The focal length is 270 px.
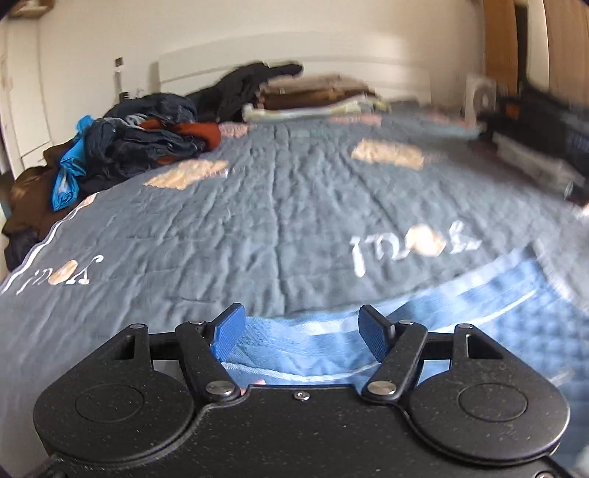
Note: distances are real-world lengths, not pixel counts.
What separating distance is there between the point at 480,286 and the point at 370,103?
1.262 metres

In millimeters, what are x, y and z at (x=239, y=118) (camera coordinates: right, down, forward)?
(-284, -574, 1159)

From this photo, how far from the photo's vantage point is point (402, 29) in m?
1.307

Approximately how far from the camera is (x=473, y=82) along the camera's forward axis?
4.197 feet

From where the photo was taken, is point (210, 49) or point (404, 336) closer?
point (404, 336)

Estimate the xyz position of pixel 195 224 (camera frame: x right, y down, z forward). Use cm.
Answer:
(-17.0, -2.9, 42.0)

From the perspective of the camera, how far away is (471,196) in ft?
1.526

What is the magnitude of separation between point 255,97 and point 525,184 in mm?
1116

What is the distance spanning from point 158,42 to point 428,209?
73.16 inches

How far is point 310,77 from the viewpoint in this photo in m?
1.155

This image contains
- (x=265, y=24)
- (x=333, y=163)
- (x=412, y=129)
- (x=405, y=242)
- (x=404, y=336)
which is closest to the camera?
(x=404, y=336)

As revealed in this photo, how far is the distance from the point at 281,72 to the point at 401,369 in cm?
136.9

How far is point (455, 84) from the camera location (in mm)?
1508

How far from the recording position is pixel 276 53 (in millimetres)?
1345

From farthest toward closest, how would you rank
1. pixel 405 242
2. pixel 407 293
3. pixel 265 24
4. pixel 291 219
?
pixel 265 24, pixel 291 219, pixel 405 242, pixel 407 293

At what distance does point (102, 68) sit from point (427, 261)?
2.202 metres

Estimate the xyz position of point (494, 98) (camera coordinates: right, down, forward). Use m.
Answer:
(1.302, -0.977, 1.329)

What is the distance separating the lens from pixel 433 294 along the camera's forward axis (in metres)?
0.244

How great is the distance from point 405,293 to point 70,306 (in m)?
0.427

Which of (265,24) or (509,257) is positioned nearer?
(509,257)

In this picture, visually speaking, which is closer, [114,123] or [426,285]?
[426,285]

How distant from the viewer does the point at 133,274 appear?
0.323 metres

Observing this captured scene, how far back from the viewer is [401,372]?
65 millimetres
